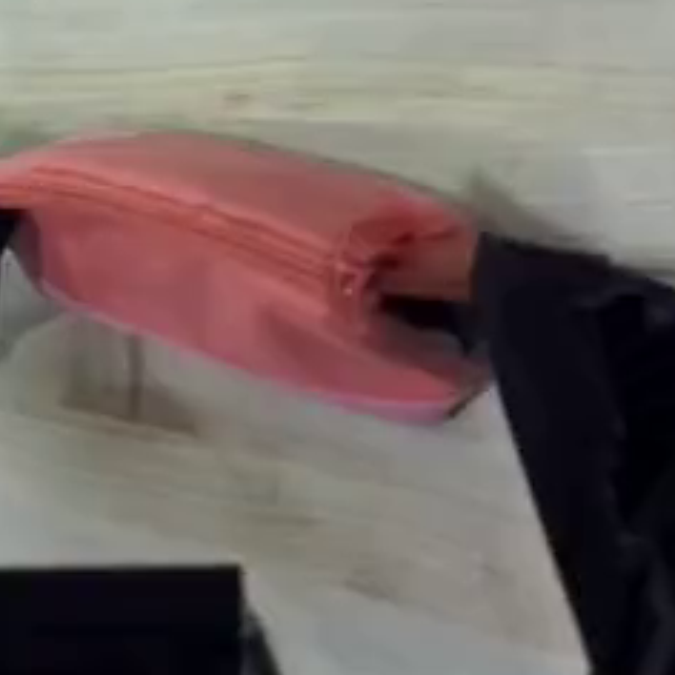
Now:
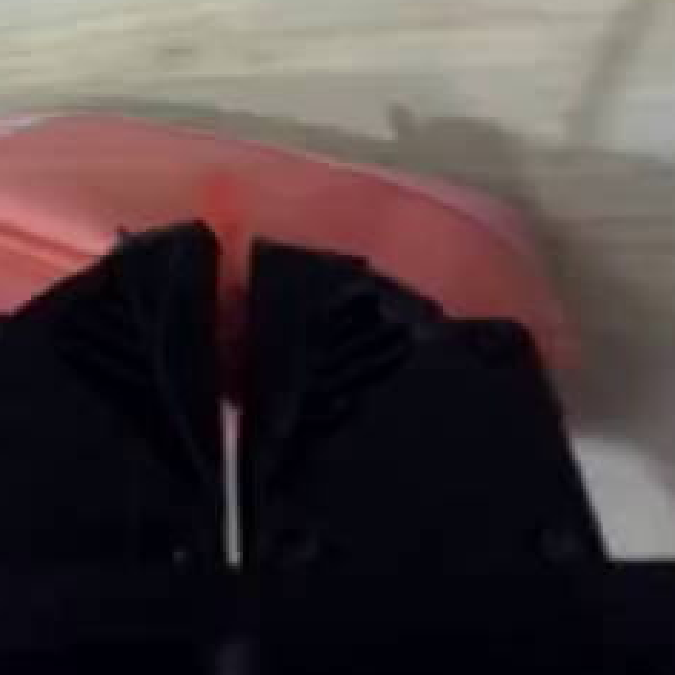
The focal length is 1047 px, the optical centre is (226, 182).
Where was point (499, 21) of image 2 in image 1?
[476, 96]
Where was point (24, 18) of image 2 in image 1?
[124, 64]
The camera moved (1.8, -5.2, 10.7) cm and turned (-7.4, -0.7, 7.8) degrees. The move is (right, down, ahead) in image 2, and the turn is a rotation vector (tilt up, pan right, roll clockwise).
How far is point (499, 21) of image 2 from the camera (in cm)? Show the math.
Match in image 1: (476, 96)
Lens distortion: small
With the camera's turn undone = (476, 96) rotated by (7.4, 0.7, -7.8) degrees = (471, -78)
Disparity in y = -78 - 21 = -99 px
Pixels from centre = -78 - 182 = -260 px
Depth = (focal length * move down - pixels from centre * move ahead) / disparity = (1047 * (-5.2) - (-260) * 10.7) / (-99) = (-5444.4 - (-2782)) / (-99) = -2662.4 / (-99) = 26.9 cm
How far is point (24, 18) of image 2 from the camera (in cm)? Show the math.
Match in image 1: (124, 64)
Lens distortion: small
With the camera's turn undone = (124, 64) rotated by (7.4, 0.7, -7.8) degrees = (110, -61)
Disparity in x = 110 - 24 = 86 px
Pixels from centre = 110 - 226 = -116 px
Depth = (focal length * move right - pixels from centre * move ahead) / disparity = (1047 * 1.8 - (-116) * 10.7) / 86 = (1884.6 - (-1241.2)) / 86 = 3125.8 / 86 = 36.3 cm
